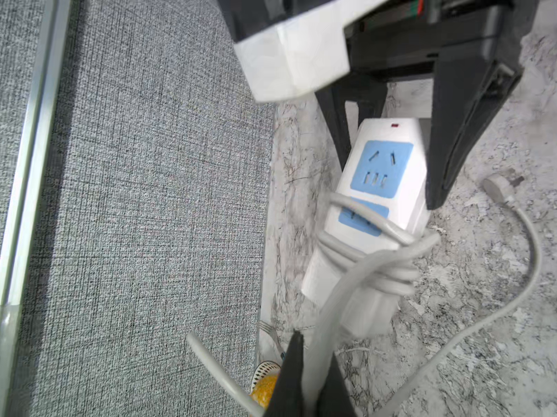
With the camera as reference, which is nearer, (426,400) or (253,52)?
(253,52)

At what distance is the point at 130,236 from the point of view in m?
0.54

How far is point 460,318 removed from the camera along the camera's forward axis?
28.6 centimetres

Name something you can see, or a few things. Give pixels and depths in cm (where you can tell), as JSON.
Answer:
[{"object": "plug", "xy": [497, 185], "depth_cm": 26.9}, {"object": "white-grey cord", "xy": [360, 267]}]

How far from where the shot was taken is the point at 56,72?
0.47 metres

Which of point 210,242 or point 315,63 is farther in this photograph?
point 210,242

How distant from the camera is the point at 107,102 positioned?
0.52m

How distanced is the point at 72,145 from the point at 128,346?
399 mm

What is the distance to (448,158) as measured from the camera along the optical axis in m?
0.11

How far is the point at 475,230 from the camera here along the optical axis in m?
0.28

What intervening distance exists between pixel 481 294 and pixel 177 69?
72.4 centimetres

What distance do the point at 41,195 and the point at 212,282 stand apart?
1.189ft

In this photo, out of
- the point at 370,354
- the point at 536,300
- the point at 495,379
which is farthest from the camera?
the point at 370,354

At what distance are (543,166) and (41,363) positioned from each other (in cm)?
82.2

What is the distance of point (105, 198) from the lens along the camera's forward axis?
20.52 inches

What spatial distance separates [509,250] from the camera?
254mm

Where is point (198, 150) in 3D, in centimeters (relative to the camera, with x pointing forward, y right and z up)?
(62.1, -19.5, 13.7)

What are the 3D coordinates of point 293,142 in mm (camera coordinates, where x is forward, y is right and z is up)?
(613, 45, 161)
